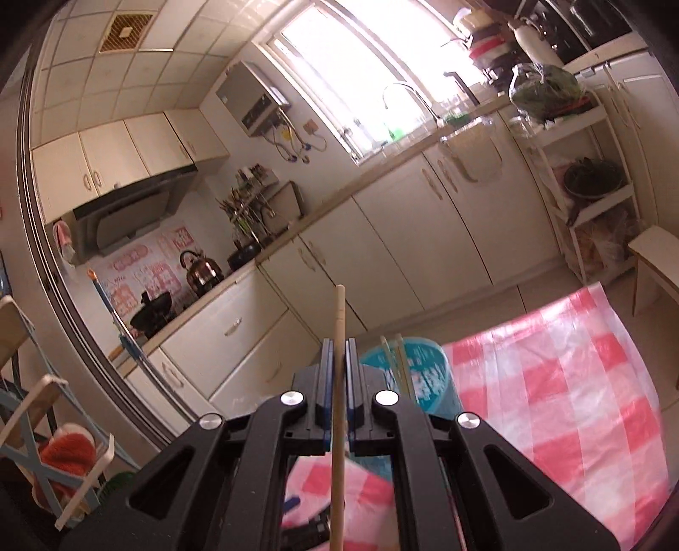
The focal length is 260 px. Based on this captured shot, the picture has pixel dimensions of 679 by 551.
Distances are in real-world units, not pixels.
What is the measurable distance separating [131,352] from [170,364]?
0.420m

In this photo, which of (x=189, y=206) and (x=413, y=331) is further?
(x=189, y=206)

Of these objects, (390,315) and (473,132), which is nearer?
(473,132)

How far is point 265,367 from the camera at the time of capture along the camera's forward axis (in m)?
1.306

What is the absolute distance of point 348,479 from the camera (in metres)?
0.293

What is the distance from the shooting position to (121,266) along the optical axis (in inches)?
49.95

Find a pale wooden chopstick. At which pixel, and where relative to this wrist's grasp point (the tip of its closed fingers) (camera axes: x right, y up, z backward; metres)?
[339, 314], offset (-0.001, 0.019, -0.015)

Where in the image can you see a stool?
(652, 255)

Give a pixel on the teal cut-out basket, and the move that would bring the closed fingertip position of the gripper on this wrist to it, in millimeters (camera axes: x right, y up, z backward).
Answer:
(424,381), offset (84, -61, -111)

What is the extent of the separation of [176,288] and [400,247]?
1.478 m

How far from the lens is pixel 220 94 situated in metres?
1.389

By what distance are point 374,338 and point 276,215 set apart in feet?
3.554

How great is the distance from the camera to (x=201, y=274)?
145.2 cm

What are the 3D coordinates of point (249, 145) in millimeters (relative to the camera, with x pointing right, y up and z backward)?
(-678, 1050, -1697)

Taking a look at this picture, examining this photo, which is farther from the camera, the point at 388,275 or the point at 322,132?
the point at 322,132

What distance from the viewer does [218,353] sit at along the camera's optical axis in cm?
113.8

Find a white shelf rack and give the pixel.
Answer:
(586, 168)

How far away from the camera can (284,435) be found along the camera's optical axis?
66 mm

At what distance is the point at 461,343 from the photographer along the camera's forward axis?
40.2cm

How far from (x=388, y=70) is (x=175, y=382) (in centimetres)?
205.2

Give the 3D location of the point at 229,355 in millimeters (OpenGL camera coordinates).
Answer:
(-543, -356, -1176)
